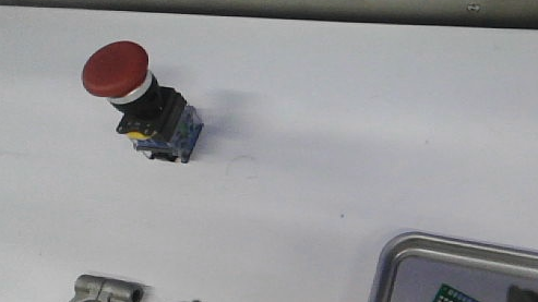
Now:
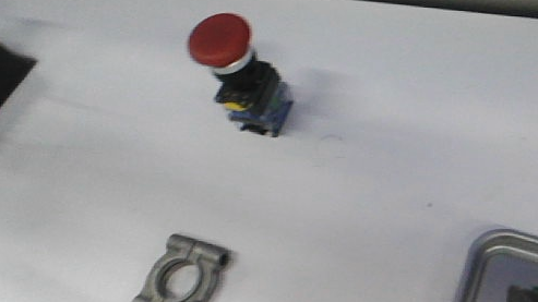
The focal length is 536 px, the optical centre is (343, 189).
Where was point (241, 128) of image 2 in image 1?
[149, 157]
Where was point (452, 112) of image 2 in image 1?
[359, 122]
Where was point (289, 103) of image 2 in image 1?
[199, 126]
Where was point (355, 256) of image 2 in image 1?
[271, 274]
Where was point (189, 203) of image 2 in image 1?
[100, 236]
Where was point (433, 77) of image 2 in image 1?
[340, 90]
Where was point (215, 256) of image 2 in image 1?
[126, 293]
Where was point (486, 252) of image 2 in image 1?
[396, 256]
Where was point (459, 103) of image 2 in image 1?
[366, 112]
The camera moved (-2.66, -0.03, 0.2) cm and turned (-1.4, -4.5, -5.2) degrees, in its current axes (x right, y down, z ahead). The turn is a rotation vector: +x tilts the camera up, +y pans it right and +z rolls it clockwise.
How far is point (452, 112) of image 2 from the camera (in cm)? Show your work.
In image 1: (359, 122)
Lens distortion: small
Corrected for the turn = (359, 122) rotated by (1.4, 4.5, 5.2) degrees = (408, 112)
Parallax in x = 408 - 452 = -44 px
Pixels from centre = 408 - 343 = 65 px
Depth = (focal length · move right - pixels from centre · move ahead) / parallax = (536 · (-2.66) - 65 · 0.2) / (-44) = (-1425.76 - 13) / (-44) = -1438.76 / (-44) = 32.7 cm
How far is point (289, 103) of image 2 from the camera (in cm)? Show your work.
In image 1: (199, 126)
Lens distortion: small
Corrected for the turn = (199, 126) rotated by (1.4, 4.5, 5.2) degrees = (250, 103)
Parallax in x = 250 - 289 = -39 px
Pixels from centre = 250 - 343 = -93 px
Depth = (focal length · move right - pixels from centre · move ahead) / parallax = (536 · (-2.66) - (-93) · 0.2) / (-39) = (-1425.76 - (-18.6)) / (-39) = -1407.16 / (-39) = 36.1 cm
